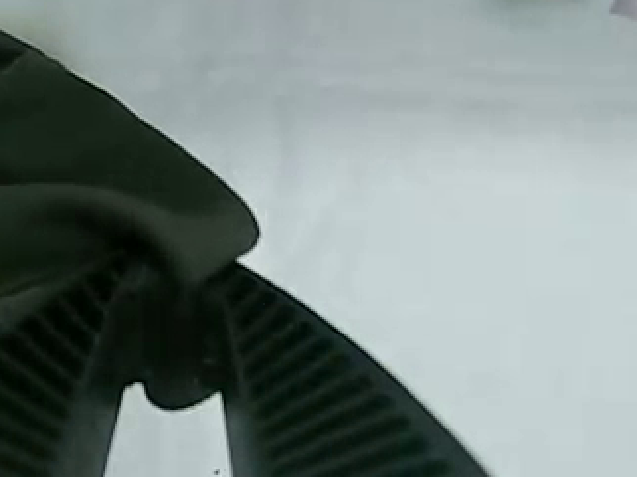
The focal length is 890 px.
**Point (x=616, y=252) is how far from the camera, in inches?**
7.9in.

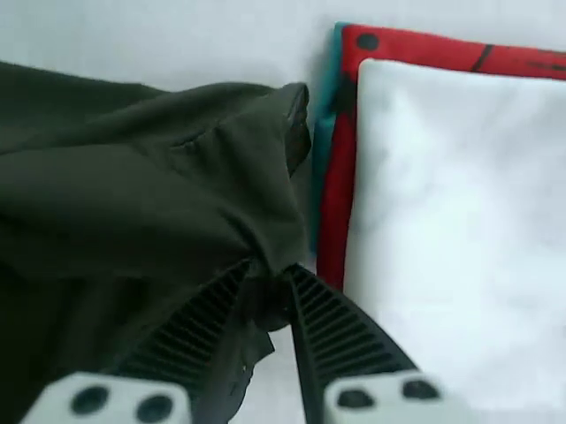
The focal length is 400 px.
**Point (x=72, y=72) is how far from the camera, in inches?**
7.7in.

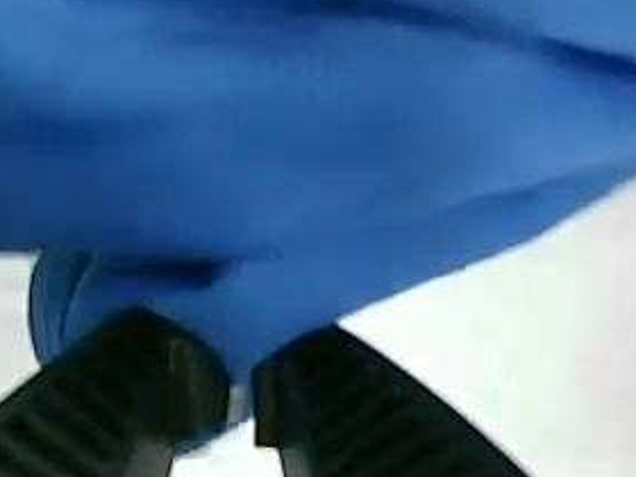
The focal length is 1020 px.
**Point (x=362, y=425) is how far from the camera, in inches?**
4.2in.

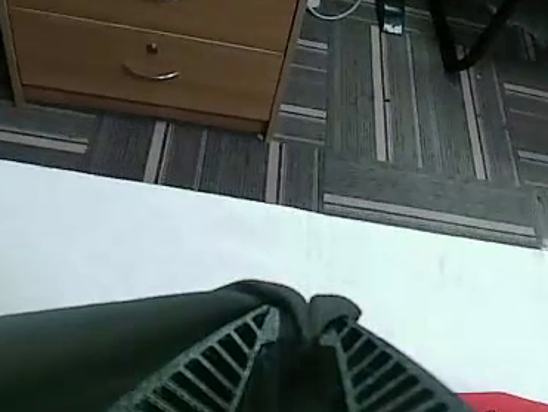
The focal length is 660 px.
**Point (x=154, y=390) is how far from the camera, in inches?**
4.0in.

